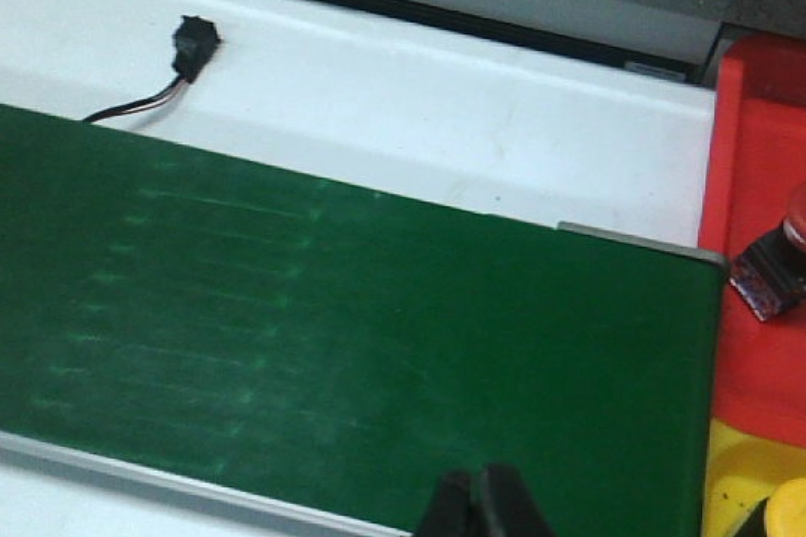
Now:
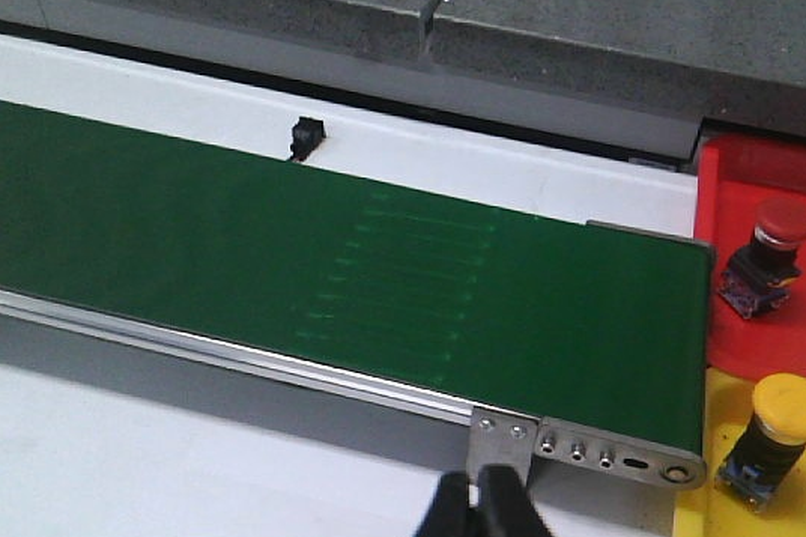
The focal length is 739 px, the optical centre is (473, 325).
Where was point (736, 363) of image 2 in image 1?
[747, 405]
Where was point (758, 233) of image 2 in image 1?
[788, 229]
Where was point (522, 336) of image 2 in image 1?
[467, 423]
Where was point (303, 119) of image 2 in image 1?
[187, 19]
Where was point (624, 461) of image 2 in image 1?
out of view
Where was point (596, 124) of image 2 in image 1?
[583, 19]
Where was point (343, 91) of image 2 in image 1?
out of view
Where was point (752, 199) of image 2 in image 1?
[782, 126]
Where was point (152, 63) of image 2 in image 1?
out of view
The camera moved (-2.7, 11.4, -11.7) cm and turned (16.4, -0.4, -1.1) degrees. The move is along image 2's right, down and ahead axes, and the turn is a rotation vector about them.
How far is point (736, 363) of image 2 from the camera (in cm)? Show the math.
Match in image 1: (747, 405)
Lens distortion: small
Corrected for the turn = (747, 405) rotated by (-16.4, 0.4, 1.1) degrees = (771, 639)
Parallax in y = 639 - 363 = 276 px
Pixels from centre = 639 - 325 = 314 px
Depth = (focal length × move down - pixels from centre × move ahead) / parallax = (739 × 11.4 - 314 × (-11.7)) / 276 = (8424.6 - (-3673.8)) / 276 = 12098.4 / 276 = 43.8 cm
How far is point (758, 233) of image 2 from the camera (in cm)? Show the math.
Match in image 1: (788, 229)
Lens distortion: small
Corrected for the turn = (788, 229) rotated by (-16.4, 0.4, 1.1) degrees = (796, 448)
Parallax in y = 448 - 233 = 215 px
Pixels from centre = 448 - 325 = 123 px
Depth = (focal length × move down - pixels from centre × move ahead) / parallax = (739 × 11.4 - 123 × (-11.7)) / 215 = (8424.6 - (-1439.1)) / 215 = 9863.7 / 215 = 45.9 cm
